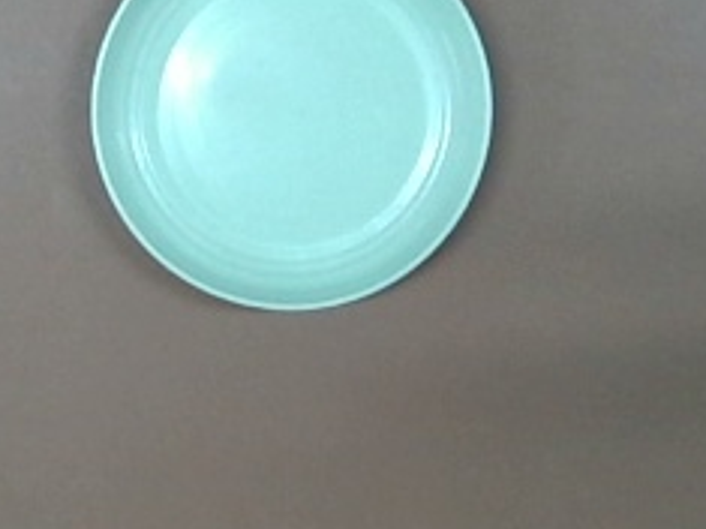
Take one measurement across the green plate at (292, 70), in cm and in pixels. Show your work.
True size ≈ 19.9 cm
Edge pixels: (94, 109), (491, 109)
Size in pixels = 491 − 94 = 397 px
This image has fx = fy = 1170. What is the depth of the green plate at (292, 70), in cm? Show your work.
Distance = focal length × true size ÷ size in pixels = 1170 × 19.9 ÷ 397 = 58.6 cm
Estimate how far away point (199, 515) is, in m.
0.632
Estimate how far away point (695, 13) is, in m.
0.593
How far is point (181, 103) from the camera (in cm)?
60.3
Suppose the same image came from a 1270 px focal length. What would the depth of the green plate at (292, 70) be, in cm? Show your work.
Distance = focal length × true size ÷ size in pixels = 1270 × 19.9 ÷ 397 = 63.7 cm
